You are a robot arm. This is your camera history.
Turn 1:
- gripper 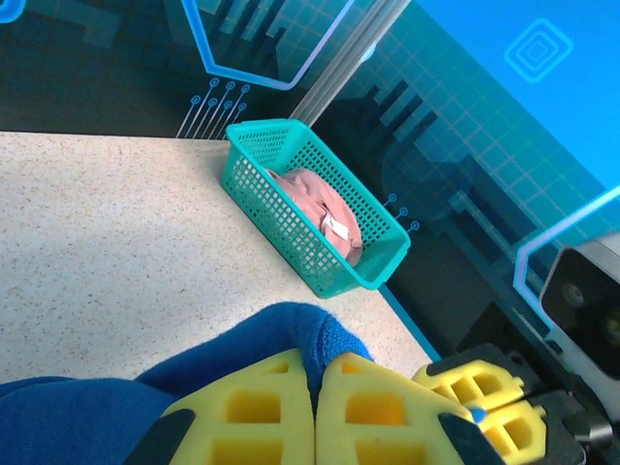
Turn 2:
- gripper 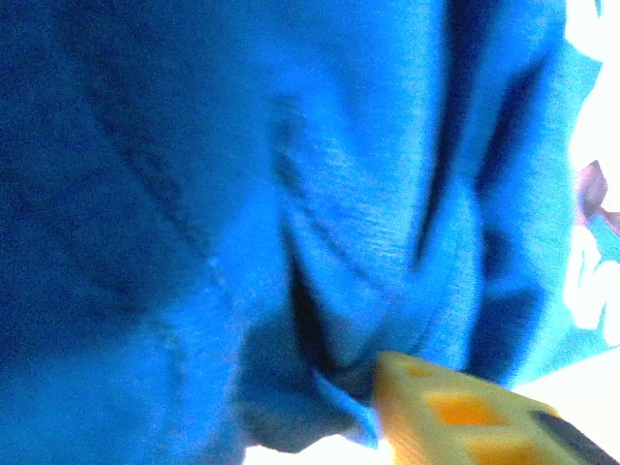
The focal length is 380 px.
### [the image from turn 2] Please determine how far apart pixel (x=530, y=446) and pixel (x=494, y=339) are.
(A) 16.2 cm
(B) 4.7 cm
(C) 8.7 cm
(B)

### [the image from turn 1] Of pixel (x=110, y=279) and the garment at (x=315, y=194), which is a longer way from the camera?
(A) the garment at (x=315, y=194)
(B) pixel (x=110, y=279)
(A)

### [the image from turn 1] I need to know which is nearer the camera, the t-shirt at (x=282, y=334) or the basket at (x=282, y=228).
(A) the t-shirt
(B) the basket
(A)

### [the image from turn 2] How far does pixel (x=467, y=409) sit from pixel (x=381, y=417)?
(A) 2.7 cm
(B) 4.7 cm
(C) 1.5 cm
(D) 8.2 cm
(C)

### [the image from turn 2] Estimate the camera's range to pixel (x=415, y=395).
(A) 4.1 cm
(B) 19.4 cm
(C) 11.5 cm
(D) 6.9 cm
(D)

